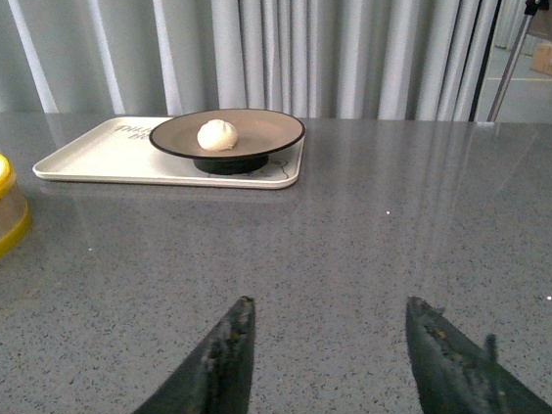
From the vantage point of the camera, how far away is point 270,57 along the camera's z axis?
2.456 ft

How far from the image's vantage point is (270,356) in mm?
278

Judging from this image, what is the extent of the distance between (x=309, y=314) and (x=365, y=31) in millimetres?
604

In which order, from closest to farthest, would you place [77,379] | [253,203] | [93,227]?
[77,379]
[93,227]
[253,203]

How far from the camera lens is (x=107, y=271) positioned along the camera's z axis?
1.227 ft

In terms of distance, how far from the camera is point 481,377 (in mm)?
67

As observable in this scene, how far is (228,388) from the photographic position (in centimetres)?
7.2

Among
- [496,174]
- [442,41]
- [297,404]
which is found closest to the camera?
[297,404]

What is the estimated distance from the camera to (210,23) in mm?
764

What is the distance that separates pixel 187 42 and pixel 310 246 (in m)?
0.56

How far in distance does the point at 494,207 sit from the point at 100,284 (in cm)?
45.0

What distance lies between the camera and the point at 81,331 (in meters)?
0.31

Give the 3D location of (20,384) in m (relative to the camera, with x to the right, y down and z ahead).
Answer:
(-0.174, 0.121, 0.265)

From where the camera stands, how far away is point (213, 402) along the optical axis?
2.51 inches

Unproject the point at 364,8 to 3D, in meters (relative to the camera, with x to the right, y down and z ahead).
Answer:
(0.161, -0.360, 0.708)

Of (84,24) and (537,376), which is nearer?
(537,376)

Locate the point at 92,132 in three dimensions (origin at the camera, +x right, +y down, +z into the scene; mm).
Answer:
(-319, -129, 693)

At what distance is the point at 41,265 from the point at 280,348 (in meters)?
0.26

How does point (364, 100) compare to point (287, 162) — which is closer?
point (287, 162)

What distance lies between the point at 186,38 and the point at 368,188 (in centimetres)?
48.8

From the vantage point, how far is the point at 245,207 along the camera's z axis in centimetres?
48.0

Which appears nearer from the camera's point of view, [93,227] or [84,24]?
[93,227]

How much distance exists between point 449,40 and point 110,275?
0.70 meters
